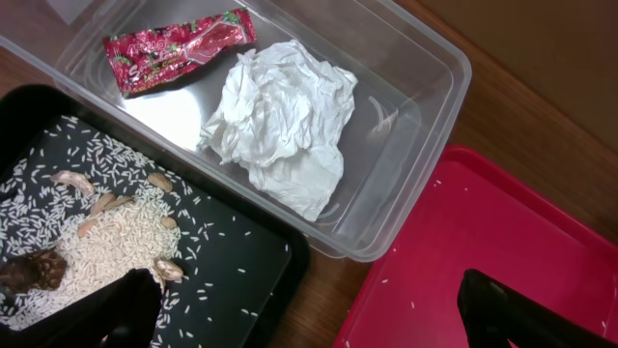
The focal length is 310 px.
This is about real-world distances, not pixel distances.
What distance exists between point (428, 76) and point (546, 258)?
0.252m

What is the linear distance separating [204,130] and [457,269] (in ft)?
0.938

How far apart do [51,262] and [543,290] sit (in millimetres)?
480

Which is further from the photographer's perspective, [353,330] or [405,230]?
[405,230]

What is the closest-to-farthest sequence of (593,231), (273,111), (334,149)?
1. (273,111)
2. (334,149)
3. (593,231)

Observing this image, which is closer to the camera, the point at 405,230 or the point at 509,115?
the point at 405,230

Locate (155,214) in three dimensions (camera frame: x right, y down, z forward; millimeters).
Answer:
(-136, 35, 277)

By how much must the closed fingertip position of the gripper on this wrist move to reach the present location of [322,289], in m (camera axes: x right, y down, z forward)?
(0.013, 0.076, 0.205)

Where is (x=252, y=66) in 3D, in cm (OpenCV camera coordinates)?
(-5.0, -9.4, 27.1)

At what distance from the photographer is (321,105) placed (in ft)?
0.992

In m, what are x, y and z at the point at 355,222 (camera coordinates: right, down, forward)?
(0.045, 0.047, 0.308)

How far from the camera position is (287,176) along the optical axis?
292 millimetres

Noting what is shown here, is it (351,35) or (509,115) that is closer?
(351,35)

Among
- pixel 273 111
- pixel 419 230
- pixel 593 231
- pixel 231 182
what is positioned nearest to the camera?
pixel 231 182

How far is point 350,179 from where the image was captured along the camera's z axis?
1.038 ft

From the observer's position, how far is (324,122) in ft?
0.995

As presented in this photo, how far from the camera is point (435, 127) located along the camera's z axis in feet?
0.780

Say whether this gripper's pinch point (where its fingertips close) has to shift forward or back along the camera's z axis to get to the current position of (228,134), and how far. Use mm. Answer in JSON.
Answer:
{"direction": "forward", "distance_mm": 169}

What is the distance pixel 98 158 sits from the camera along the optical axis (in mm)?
276

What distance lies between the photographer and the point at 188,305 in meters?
0.272

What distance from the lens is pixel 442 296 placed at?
1.046 feet

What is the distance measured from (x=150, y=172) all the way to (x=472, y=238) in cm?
33.2

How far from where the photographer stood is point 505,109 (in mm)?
376

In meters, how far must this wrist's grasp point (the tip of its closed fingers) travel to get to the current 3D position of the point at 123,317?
0.049

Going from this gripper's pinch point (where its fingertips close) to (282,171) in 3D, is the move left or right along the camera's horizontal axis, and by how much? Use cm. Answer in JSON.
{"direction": "left", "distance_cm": 2.4}

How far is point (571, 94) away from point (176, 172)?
45.0 cm

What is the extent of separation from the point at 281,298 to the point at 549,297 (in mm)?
299
